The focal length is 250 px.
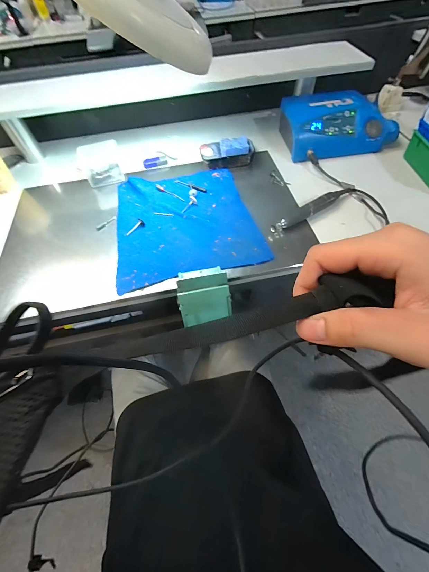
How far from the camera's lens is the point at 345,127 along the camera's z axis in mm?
583

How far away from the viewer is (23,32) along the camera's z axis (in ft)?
3.857

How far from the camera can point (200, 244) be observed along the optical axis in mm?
482

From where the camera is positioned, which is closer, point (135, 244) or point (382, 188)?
point (135, 244)

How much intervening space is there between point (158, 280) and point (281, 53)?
685mm

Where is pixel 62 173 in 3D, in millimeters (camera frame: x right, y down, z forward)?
(-423, -313, 698)

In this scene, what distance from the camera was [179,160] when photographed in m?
0.633

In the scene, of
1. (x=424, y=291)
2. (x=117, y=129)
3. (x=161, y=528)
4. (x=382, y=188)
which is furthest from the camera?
(x=117, y=129)

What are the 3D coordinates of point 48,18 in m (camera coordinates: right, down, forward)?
(-0.872, -1.404, 1.317)

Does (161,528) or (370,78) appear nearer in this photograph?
(161,528)

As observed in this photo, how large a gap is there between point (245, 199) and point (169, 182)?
0.605 ft

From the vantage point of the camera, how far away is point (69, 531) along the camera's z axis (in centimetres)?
86.1

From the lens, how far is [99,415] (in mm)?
728

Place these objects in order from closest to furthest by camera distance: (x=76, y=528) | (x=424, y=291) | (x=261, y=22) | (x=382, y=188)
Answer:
(x=424, y=291) < (x=382, y=188) < (x=76, y=528) < (x=261, y=22)

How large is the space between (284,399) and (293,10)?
2.040 meters

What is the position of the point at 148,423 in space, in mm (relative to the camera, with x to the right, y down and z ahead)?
(-132, 276, 505)

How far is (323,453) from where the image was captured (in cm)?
100.0

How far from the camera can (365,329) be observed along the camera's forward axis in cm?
13.1

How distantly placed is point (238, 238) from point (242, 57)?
539 millimetres

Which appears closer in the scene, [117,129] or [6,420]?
[6,420]

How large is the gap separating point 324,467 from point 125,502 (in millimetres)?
869

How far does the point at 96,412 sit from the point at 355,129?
39.35 inches

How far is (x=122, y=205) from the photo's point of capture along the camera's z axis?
543 mm
